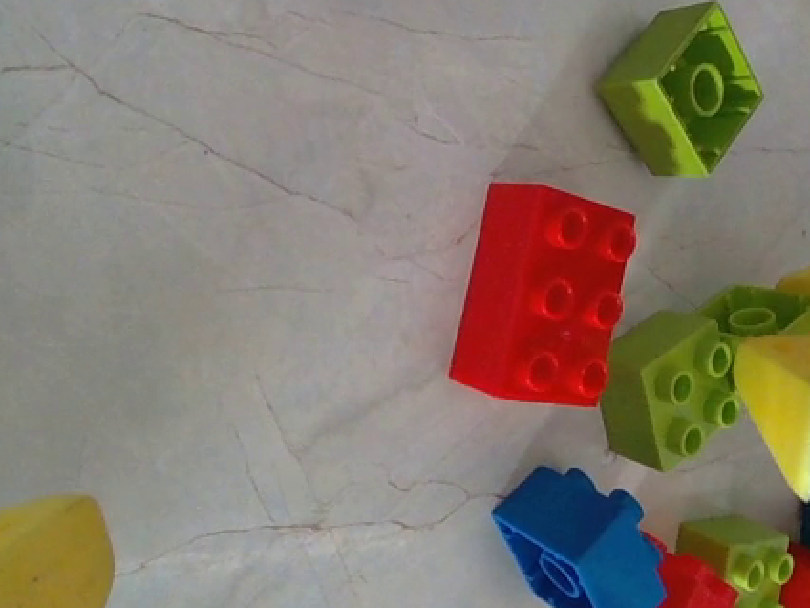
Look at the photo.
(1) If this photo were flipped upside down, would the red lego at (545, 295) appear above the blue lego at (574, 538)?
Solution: no
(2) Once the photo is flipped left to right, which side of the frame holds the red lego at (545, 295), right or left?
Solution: left
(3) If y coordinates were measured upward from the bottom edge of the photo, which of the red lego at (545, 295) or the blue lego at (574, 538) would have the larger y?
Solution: the red lego
